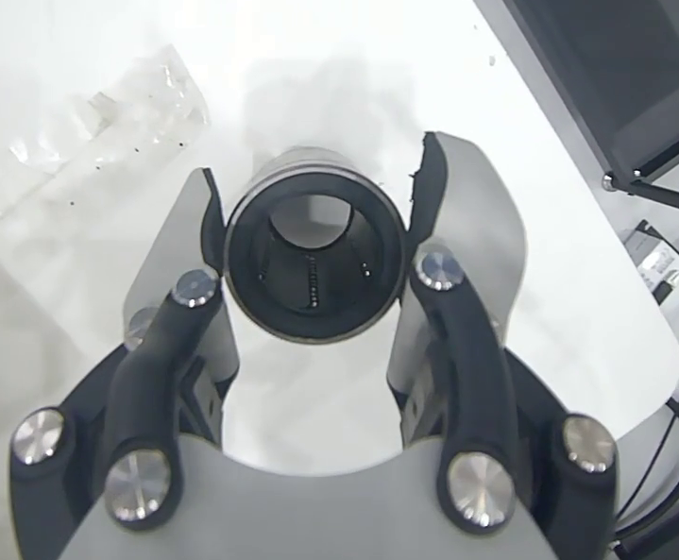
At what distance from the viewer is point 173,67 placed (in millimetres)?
166

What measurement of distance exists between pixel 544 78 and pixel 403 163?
73.5 centimetres

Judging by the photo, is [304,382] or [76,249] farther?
[304,382]

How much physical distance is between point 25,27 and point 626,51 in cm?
88.1

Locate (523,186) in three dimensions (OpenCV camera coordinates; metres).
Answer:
(0.082, -0.041, 0.202)

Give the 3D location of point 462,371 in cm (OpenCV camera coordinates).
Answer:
(1.9, 1.5, 7.8)

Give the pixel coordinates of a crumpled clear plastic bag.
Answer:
(116, 121)

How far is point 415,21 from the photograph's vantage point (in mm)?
168

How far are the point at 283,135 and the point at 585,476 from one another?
0.501 ft

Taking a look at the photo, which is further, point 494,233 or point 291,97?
point 291,97

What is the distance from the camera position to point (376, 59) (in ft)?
0.566

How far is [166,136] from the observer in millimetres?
177

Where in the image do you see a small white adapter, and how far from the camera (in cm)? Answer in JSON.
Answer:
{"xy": [667, 266], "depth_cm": 82.5}

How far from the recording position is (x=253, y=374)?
0.224 m

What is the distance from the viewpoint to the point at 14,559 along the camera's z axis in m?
0.254

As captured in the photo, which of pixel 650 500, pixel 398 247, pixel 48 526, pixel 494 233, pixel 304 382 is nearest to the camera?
pixel 48 526

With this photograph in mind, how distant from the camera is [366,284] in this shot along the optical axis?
0.404 feet

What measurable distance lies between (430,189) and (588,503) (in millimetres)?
63

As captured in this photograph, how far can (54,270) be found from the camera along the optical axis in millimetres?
195
